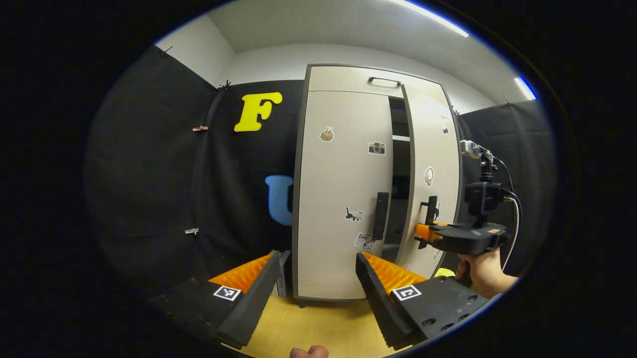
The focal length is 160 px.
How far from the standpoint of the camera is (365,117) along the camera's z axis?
416mm

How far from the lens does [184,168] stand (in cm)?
67.1

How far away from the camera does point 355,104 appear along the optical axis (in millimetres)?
419

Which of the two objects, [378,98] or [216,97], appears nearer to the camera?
[378,98]

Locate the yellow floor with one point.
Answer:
(318, 323)

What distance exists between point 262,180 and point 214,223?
45.9cm

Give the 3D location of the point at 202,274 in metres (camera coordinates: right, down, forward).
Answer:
(-0.792, 0.726, 0.700)

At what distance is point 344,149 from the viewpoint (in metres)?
0.420

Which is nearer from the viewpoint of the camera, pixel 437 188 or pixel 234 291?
pixel 234 291

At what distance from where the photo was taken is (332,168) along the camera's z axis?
422 mm

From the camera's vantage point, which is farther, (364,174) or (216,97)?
(216,97)

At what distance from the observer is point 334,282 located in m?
0.431

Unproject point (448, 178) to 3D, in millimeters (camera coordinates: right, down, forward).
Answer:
(417, -13, 380)

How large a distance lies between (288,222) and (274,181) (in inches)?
10.50

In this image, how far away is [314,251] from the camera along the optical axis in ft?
1.416

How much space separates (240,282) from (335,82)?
1.903 ft

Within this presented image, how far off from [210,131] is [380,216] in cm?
104.4

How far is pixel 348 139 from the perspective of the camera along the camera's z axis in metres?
0.419
